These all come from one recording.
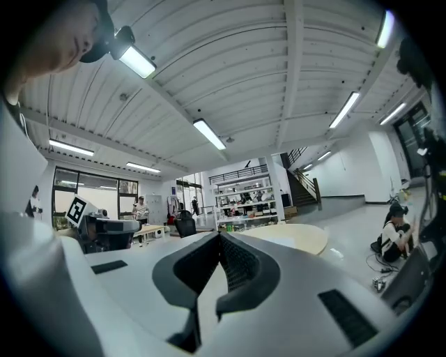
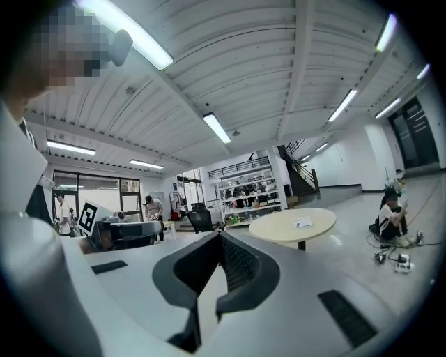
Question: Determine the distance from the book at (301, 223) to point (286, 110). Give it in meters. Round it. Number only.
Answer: 2.5

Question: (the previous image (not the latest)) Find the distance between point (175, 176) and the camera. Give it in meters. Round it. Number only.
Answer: 5.0

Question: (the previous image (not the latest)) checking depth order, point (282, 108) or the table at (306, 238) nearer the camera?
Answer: table at (306, 238)

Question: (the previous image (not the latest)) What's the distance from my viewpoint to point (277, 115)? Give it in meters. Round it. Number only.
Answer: 2.0

